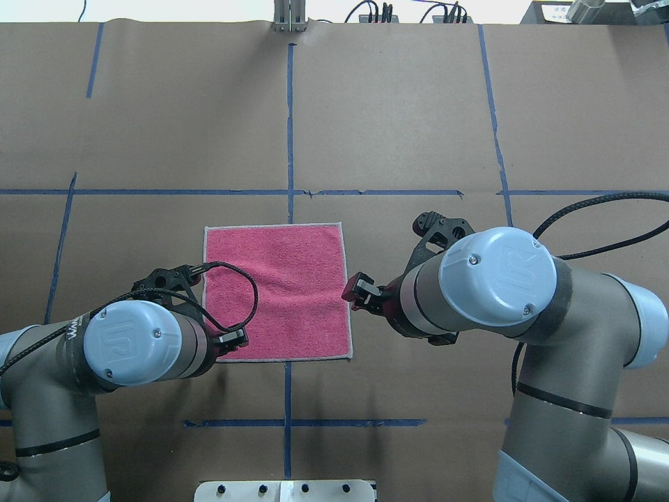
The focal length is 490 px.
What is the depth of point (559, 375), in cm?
39.8
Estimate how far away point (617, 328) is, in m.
0.393
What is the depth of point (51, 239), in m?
0.859
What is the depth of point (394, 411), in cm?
76.4
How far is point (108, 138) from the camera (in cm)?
93.5
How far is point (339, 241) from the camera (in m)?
0.859
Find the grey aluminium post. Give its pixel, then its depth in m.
(289, 15), 0.989 m
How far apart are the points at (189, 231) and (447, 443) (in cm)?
55.0
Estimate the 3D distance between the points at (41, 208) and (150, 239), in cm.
21.5
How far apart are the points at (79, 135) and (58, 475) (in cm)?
68.2
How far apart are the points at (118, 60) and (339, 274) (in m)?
0.629
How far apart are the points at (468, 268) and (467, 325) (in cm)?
7.5
